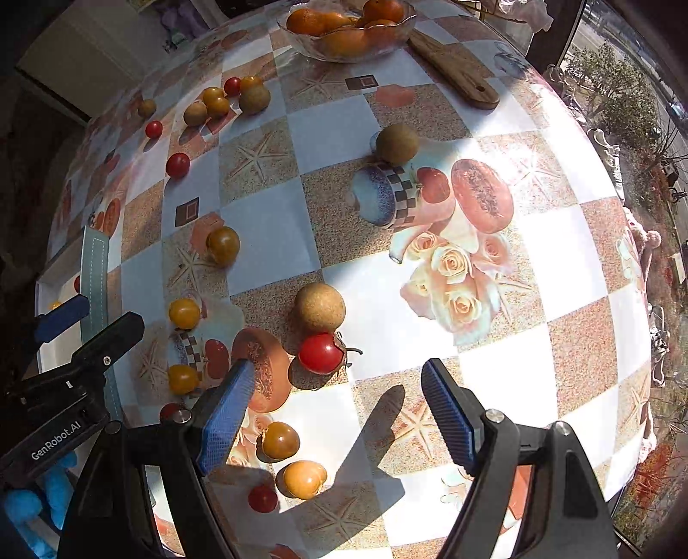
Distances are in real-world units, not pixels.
Point <465, 351> lies at a distance from point <243, 113> of about 25.1 cm.
Point <224, 118> lies at a distance from point <378, 282> of about 20.3 cm.
Point <500, 116> lies at a distance from point <417, 79> of about 7.4 cm.
The camera sees point <465, 351> at a depth of 13.1 cm.
From the lens, point <500, 116> is about 14.1 cm away.
The distance from the camera to point <378, 282> is 14.5 cm.
Checking point <417, 79> against point <442, 491>, the farther from the camera turns out to be point <417, 79>.
